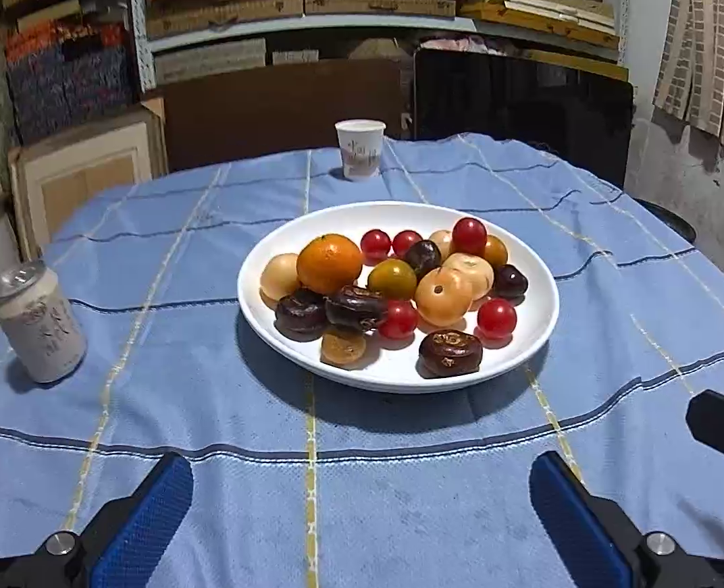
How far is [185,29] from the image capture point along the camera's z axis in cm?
109.5

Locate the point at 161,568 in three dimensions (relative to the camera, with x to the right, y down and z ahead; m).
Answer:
(-0.104, 0.137, 0.160)

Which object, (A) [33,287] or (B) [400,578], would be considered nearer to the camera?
(B) [400,578]

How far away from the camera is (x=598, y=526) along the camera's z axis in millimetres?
66

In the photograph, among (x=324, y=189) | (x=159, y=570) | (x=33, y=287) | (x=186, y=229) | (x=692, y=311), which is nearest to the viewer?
(x=159, y=570)

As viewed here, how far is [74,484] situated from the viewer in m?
0.197

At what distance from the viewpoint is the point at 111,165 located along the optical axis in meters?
1.187

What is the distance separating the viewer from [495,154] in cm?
71.6

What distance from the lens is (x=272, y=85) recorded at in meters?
1.262

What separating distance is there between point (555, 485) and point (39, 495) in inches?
11.32

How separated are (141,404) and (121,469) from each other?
0.054 metres

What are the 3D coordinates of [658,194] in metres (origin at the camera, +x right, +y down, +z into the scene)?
(1.277, -0.473, 1.440)

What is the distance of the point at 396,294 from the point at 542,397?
0.429 ft

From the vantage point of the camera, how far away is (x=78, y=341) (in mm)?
287

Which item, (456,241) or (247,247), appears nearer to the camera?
(456,241)

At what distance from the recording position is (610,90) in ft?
4.426

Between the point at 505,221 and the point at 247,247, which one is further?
the point at 505,221

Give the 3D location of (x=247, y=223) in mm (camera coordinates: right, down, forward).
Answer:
(-139, -88, 491)

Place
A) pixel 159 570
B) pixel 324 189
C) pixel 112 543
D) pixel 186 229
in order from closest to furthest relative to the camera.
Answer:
pixel 112 543
pixel 159 570
pixel 186 229
pixel 324 189

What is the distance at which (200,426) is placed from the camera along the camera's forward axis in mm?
241

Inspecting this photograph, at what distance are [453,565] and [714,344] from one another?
33.8 centimetres

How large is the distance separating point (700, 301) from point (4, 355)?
723 mm

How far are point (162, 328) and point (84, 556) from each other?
0.971 feet
